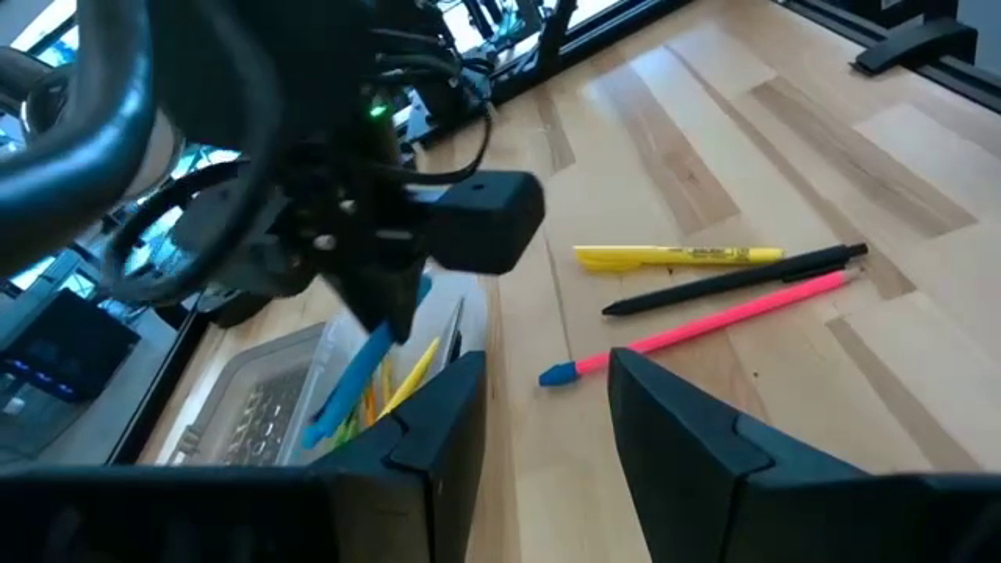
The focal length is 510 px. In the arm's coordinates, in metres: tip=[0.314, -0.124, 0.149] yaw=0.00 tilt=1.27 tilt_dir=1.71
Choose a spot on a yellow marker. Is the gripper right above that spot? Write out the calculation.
Yellow marker: pixel (602, 258)
Going straight down, the gripper lands: below the picture
Gap right in the picture ≈ -0.001 m
Gap up in the picture ≈ 0.213 m
Picture right, in the arm's axes = (cos(yaw), sin(yaw)) = (cos(0.00), sin(0.00)) = (1.000, 0.000)
Picture up, in the arm's axes = (-sin(yaw), cos(yaw)) = (0.000, 1.000)
Move = gap right × picture right + gap up × picture up = -0.001 × (1.000, 0.000) + 0.213 × (0.000, 1.000) = (-0.001, 0.213) m
Goal = tip + move = (0.314, -0.124) + (-0.001, 0.213) = (0.313, 0.089) m
Distance to move = √((-0.001)² + 0.213²) = 0.213 m
Lined up (within 0.02 m)? 0.213 ≥ 0.02, so no
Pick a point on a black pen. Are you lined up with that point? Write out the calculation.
Black pen: pixel (818, 263)
Going straight down, the gripper lands: below the picture
Gap right in the picture ≈ 0.110 m
Gap up in the picture ≈ 0.145 m
Picture right, in the arm's axes = (cos(yaw), sin(yaw)) = (cos(0.00), sin(0.00)) = (1.000, 0.000)
Picture up, in the arm's axes = (-sin(yaw), cos(yaw)) = (0.000, 1.000)
Move = gap right × picture right + gap up × picture up = 0.110 × (1.000, 0.000) + 0.145 × (0.000, 1.000) = (0.110, 0.145) m
Goal = tip + move = (0.314, -0.124) + (0.110, 0.145) = (0.424, 0.021) m
Distance to move = √(0.110² + 0.145²) = 0.182 m
Lined up (within 0.02 m)? 0.182 ≥ 0.02, so no
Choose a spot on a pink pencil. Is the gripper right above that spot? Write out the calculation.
Pink pencil: pixel (560, 374)
Going straight down, the gripper lands: below the picture
Gap right in the picture ≈ -0.043 m
Gap up in the picture ≈ 0.129 m
Picture right, in the arm's axes = (cos(yaw), sin(yaw)) = (cos(0.00), sin(0.00)) = (1.000, 0.000)
Picture up, in the arm's axes = (-sin(yaw), cos(yaw)) = (0.000, 1.000)
Move = gap right × picture right + gap up × picture up = -0.043 × (1.000, 0.000) + 0.129 × (0.000, 1.000) = (-0.043, 0.129) m
Goal = tip + move = (0.314, -0.124) + (-0.043, 0.129) = (0.271, 0.005) m
Distance to move = √((-0.043)² + 0.129²) = 0.136 m
Lined up (within 0.02 m)? 0.136 ≥ 0.02, so no
